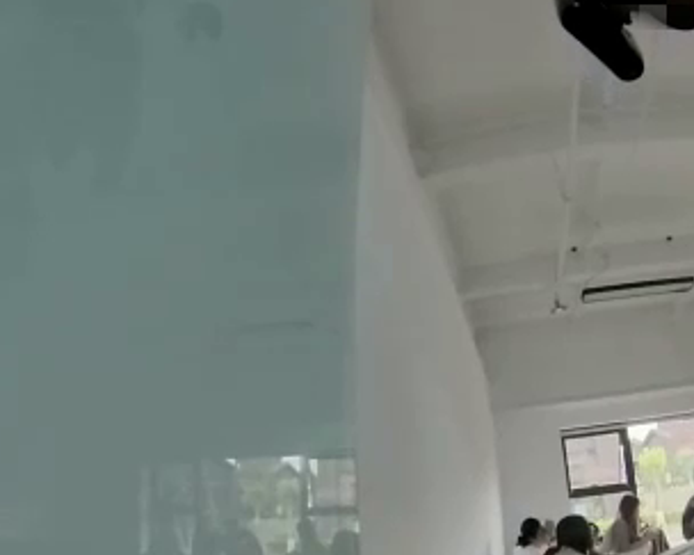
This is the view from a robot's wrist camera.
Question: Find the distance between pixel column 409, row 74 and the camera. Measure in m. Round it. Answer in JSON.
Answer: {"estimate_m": 2.3}

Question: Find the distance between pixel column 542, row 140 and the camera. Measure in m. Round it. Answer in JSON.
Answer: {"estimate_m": 2.3}

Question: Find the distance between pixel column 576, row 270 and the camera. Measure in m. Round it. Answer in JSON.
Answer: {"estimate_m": 3.0}

